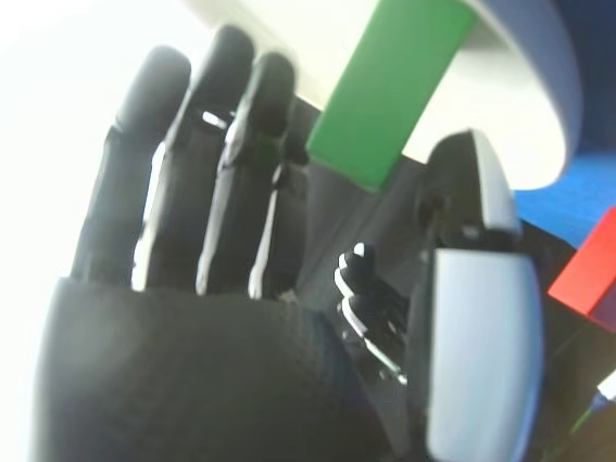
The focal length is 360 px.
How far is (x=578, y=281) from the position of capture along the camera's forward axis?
198 millimetres

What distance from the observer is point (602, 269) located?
18.9 centimetres

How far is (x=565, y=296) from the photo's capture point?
20.0 centimetres

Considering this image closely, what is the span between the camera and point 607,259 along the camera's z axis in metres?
0.19
